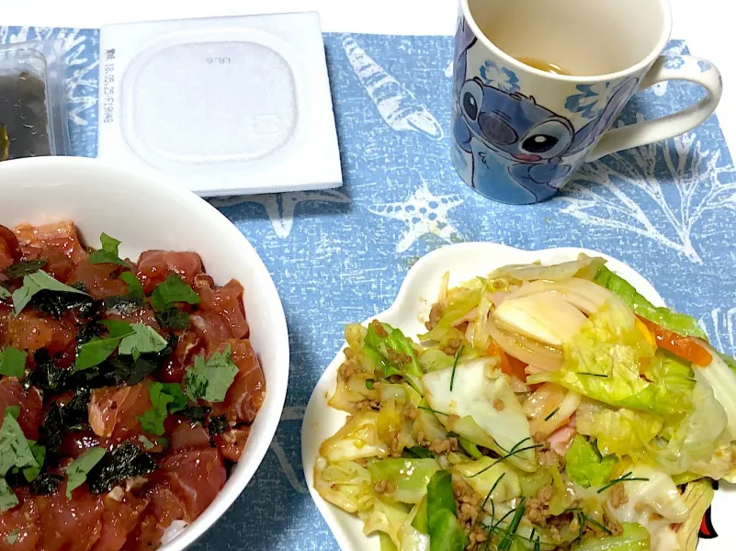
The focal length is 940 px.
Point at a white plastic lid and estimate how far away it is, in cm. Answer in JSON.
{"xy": [221, 102], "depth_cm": 40.7}
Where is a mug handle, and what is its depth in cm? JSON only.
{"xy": [668, 121], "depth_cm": 37.6}
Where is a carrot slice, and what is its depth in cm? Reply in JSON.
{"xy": [678, 344], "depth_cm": 34.0}
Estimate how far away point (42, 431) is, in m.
0.280
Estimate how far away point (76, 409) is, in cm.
28.3
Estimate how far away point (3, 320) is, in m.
0.290
